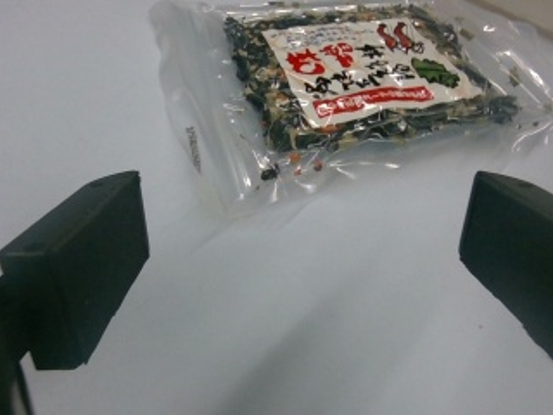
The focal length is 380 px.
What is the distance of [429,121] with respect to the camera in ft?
0.720

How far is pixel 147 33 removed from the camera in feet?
0.901

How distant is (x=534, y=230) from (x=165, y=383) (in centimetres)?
13.4

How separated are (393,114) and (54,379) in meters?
0.207

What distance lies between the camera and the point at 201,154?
0.209 metres

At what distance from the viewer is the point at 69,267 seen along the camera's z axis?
64 mm

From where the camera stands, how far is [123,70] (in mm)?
249

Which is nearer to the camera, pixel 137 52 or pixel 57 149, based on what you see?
pixel 57 149

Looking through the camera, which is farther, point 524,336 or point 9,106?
point 9,106

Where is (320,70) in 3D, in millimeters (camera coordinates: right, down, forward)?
(28, -88, 239)

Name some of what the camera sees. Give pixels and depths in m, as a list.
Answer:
- packet [363, 78]: 0.238 m

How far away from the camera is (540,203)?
7.3 cm

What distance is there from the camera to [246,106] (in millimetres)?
220

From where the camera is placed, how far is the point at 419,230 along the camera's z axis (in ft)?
0.639

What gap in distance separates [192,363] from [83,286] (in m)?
0.094

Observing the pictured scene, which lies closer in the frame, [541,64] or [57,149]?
[57,149]

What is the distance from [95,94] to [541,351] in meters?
0.276

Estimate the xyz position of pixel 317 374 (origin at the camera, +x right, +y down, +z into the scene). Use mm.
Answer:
(16, 67, 151)
